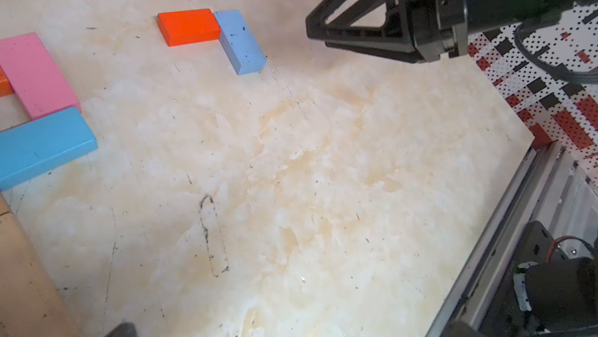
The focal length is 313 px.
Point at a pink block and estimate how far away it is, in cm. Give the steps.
Pixel: (33, 75)
Opposite edges: (10, 38), (57, 111)
Size in pixels = sqrt((57 - 10)^2 + (111 - 38)^2) = 87 px
Actual size ≈ 6.0 cm
Depth = focal length * actual size / size in pixels = 313 * 6.0 / 87 = 21.6 cm
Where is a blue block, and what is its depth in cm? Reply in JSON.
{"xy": [33, 150], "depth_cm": 19.3}
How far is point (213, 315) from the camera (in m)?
0.212
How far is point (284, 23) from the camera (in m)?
0.356
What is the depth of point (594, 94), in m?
0.463
